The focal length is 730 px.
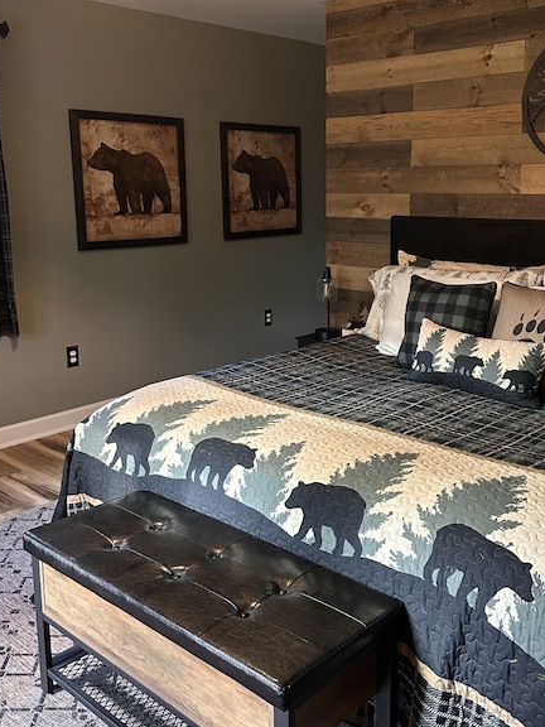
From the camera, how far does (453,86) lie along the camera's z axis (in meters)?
3.61

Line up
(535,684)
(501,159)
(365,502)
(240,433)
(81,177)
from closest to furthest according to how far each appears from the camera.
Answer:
(535,684) < (365,502) < (240,433) < (501,159) < (81,177)

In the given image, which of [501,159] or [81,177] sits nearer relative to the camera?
[501,159]

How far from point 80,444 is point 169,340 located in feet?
7.64

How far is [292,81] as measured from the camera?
5.34 m

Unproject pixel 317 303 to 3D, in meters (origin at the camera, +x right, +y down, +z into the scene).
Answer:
(0.37, -0.49, 5.96)

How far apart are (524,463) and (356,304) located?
2436 millimetres

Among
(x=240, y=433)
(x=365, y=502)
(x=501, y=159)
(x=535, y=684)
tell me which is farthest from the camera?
(x=501, y=159)

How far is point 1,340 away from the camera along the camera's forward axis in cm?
408

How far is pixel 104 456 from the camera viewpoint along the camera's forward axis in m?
2.52

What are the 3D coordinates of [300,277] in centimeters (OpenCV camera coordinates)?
(23, -69, 575)

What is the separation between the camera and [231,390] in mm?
2619

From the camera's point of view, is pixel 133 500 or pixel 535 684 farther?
pixel 133 500

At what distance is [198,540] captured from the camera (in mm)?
1982

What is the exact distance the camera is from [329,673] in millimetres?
1548

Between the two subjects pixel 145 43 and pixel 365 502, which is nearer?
pixel 365 502

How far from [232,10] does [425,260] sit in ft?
6.84

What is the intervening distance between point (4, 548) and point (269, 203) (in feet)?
10.4

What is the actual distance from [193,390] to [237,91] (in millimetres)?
3090

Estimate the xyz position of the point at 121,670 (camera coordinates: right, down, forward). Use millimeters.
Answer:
(-378, 770, 1938)

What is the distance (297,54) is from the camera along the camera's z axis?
533 centimetres

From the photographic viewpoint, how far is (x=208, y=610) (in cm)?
168

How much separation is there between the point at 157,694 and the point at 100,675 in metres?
0.49
